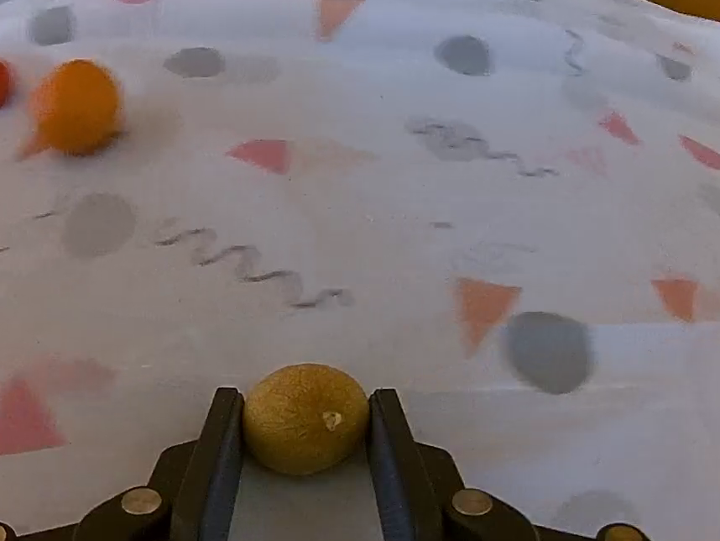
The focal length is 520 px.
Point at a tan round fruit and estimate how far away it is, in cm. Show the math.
Pixel: (306, 419)
Edges: (242, 420), (368, 420)
Apparent span = 368 - 242 = 126 px
True span ≈ 2.8 cm
Distance from the camera = focal length * true span / apparent span = 520 * 2.8 / 126 = 11.6 cm
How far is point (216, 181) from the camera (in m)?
0.19
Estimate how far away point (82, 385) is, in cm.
12.9
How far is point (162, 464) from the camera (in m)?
0.09
